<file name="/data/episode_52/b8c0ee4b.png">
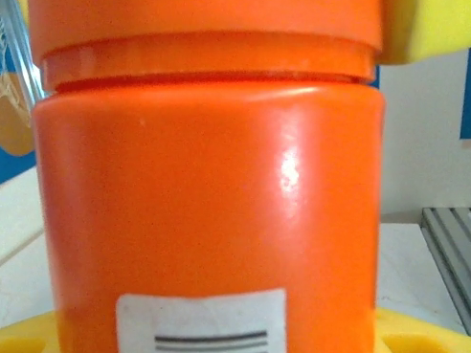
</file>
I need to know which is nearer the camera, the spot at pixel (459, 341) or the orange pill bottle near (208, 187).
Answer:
The orange pill bottle near (208, 187)
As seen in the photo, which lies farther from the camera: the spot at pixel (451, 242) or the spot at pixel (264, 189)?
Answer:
The spot at pixel (451, 242)
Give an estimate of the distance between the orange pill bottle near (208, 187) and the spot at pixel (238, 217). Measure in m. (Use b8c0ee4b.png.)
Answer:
0.005m
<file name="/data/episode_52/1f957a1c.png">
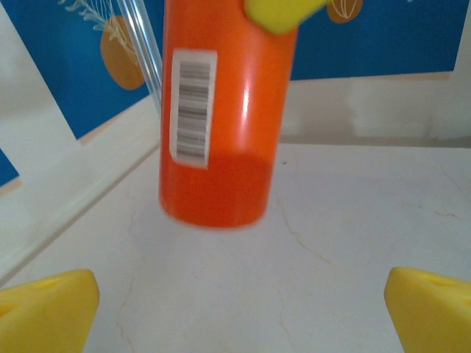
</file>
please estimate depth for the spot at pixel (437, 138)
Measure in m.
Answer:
0.587m
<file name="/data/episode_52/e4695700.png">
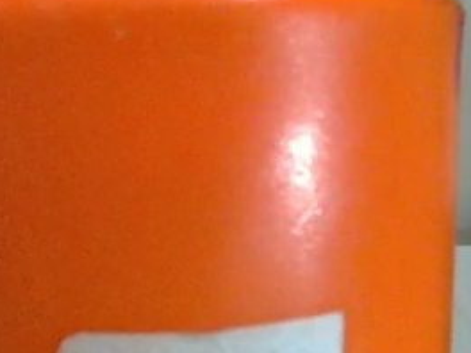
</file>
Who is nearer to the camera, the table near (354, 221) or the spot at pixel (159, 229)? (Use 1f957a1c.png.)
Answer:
The table near (354, 221)
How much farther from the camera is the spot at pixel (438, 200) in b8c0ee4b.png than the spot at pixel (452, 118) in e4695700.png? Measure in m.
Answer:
0.610m
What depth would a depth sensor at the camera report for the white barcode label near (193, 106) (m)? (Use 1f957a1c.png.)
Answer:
0.104m
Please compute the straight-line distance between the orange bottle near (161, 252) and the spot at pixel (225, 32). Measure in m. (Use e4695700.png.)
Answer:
0.016m
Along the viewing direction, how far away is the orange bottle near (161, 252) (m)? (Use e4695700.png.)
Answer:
0.050m
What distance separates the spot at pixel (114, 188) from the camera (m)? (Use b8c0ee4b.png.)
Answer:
0.047m
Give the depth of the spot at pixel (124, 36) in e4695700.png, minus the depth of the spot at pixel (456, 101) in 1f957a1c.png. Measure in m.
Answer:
-0.492m
